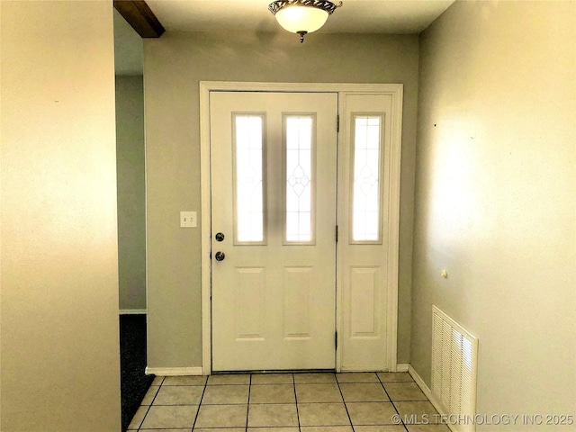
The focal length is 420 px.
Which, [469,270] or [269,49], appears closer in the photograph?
[469,270]

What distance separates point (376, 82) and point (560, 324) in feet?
6.54

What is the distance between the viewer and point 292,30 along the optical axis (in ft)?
7.23

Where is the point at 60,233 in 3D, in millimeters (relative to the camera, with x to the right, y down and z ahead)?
(-650, 50, 1202)

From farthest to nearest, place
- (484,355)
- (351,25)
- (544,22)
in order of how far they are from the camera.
(351,25) → (484,355) → (544,22)

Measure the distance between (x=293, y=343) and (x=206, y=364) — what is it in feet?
2.12

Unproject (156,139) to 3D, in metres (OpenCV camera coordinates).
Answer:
(-0.91, -0.52, 2.90)

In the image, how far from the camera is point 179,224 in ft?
9.68

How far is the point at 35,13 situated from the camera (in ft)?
3.56

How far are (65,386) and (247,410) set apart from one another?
1557mm

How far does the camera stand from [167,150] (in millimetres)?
2906

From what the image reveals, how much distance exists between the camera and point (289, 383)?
2.91 metres

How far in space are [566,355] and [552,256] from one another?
34cm

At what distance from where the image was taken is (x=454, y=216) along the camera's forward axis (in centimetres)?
235

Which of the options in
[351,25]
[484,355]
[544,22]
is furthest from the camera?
[351,25]

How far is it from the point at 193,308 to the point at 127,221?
1.68 metres

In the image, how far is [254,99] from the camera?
9.53 feet

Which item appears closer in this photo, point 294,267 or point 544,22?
point 544,22

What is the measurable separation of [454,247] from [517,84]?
95 centimetres

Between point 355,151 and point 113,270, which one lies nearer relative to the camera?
point 113,270

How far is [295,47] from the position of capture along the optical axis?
2.89m

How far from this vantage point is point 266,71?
2.90m

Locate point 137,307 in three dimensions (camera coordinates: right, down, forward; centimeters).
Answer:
(-155, 94, 432)
